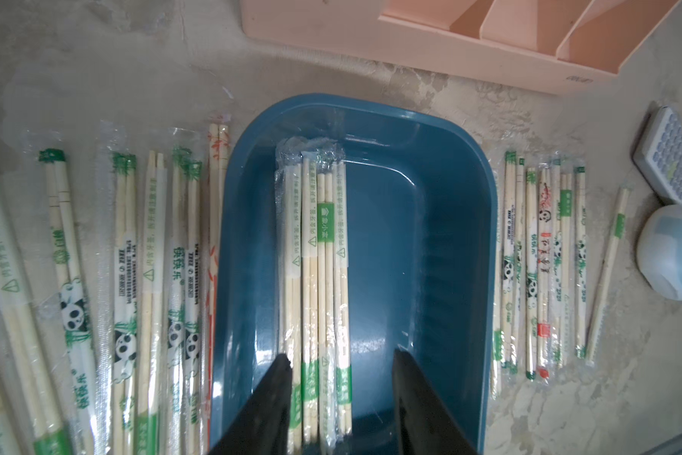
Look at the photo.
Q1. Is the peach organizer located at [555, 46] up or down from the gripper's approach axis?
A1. Up.

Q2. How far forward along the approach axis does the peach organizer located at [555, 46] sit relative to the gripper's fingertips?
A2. About 17.5 centimeters.

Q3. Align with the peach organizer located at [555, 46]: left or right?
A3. Right.

